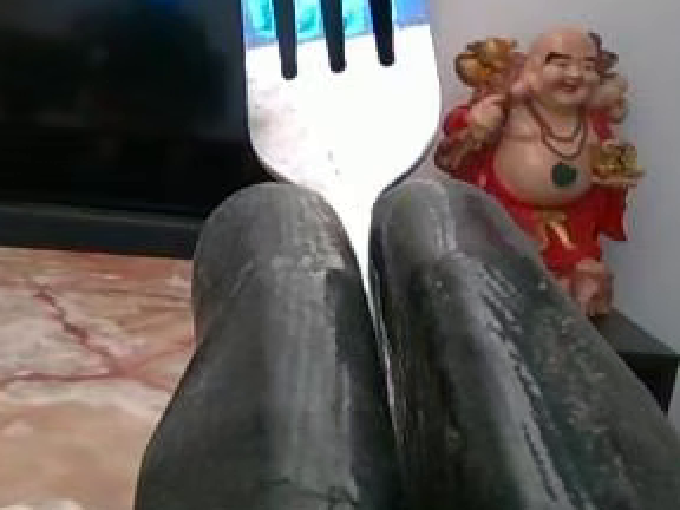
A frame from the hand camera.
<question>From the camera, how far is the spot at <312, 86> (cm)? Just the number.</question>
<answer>11.2</answer>
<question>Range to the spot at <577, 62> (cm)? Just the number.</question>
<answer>148.7</answer>
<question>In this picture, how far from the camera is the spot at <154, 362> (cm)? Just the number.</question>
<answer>68.4</answer>
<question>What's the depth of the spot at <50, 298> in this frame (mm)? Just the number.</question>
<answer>800</answer>
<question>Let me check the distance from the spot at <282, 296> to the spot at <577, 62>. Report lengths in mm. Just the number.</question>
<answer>1490</answer>
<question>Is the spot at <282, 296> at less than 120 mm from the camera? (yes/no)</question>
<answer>yes</answer>
